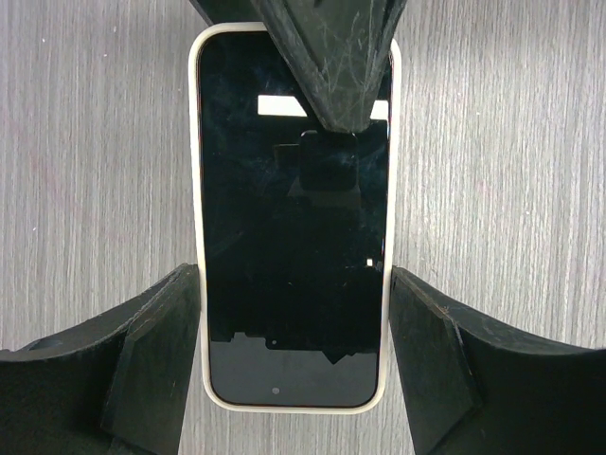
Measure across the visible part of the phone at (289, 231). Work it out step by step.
Actual size ≈ 13.0 cm
Edge pixels: (285, 413), (294, 82)
Apparent size = √((294 - 285)² + (413 - 82)²) = 331 px
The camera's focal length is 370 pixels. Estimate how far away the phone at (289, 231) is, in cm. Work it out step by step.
Depth = focal length · actual size / apparent size = 370 · 13.0 / 331 = 14.5 cm
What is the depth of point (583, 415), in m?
0.051
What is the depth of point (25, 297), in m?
0.307
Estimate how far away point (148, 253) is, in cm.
29.0
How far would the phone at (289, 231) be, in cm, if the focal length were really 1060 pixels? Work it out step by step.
Depth = focal length · actual size / apparent size = 1060 · 13.0 / 331 = 41.6 cm
